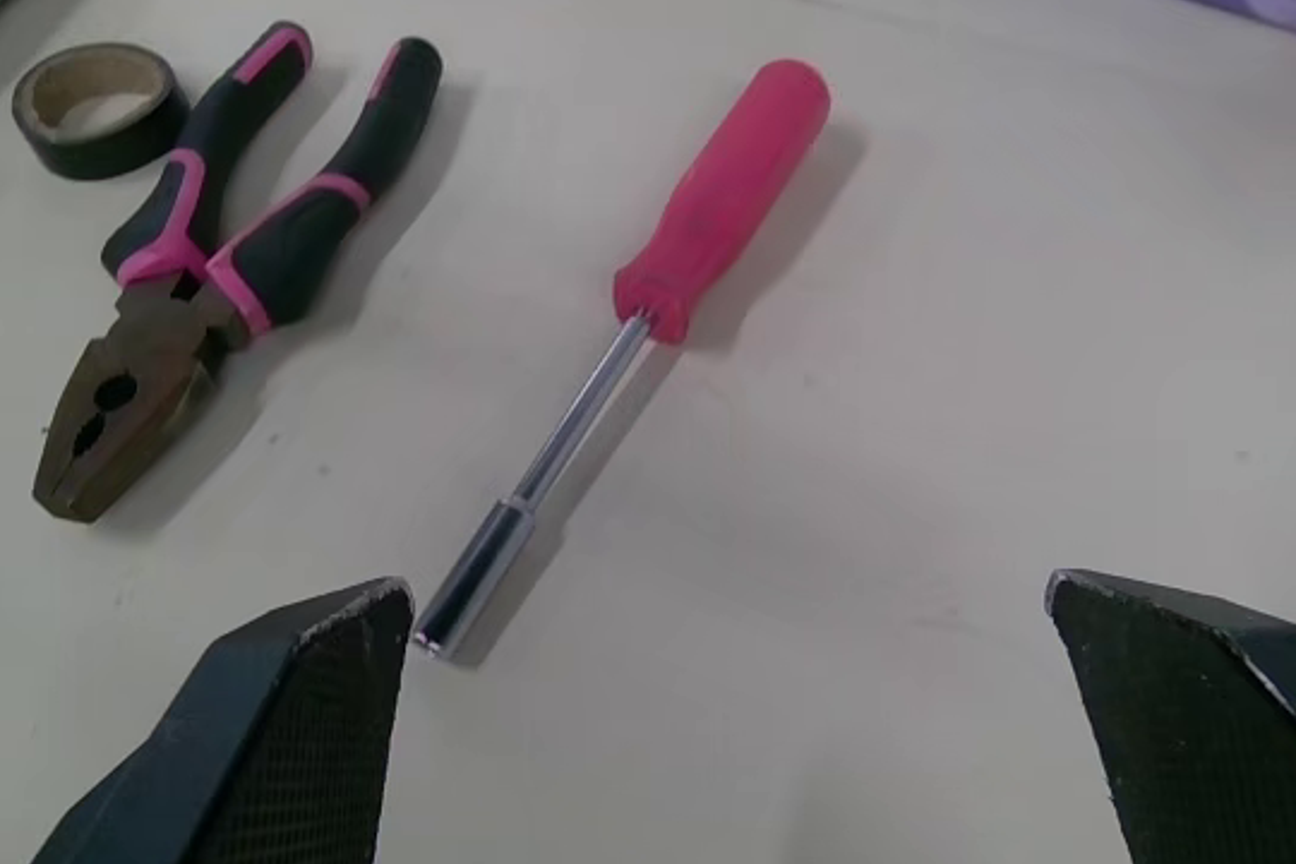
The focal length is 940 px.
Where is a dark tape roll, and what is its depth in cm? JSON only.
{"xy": [82, 73], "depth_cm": 25.1}
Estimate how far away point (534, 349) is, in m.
0.204
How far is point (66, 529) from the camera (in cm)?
18.3
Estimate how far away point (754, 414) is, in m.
0.195
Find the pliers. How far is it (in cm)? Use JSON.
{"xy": [195, 301], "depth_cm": 19.9}
